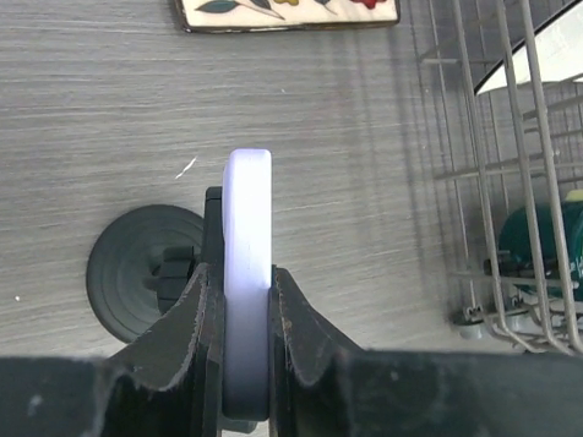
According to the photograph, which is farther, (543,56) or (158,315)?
(543,56)

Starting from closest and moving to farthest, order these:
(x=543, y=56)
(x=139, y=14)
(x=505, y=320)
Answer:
(x=139, y=14) < (x=543, y=56) < (x=505, y=320)

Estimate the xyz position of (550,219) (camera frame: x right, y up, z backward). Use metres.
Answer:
(0.213, -0.001, -0.411)

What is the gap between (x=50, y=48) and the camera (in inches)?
13.83

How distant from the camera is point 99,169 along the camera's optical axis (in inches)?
14.15

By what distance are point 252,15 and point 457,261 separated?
30.0 cm

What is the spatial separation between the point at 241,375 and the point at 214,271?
31mm

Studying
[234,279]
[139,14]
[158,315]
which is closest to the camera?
[234,279]

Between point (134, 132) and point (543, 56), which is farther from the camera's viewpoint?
point (543, 56)

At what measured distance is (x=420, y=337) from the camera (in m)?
0.461

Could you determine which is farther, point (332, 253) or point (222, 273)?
point (332, 253)

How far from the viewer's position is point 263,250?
0.122 meters

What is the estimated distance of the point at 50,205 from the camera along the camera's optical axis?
0.344 m

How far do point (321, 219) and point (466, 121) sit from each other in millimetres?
194

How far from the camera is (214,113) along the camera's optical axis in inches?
15.70

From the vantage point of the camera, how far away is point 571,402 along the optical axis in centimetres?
3.3

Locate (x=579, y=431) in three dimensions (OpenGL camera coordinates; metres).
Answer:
(0.019, -0.014, -0.032)

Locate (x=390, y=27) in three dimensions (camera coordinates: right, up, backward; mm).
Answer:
(95, 186, -474)

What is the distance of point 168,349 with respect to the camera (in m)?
0.080

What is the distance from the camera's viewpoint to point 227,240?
12.3 cm

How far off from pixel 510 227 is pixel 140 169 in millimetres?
332

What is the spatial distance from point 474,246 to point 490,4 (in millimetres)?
256

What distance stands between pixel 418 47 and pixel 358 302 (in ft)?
0.850
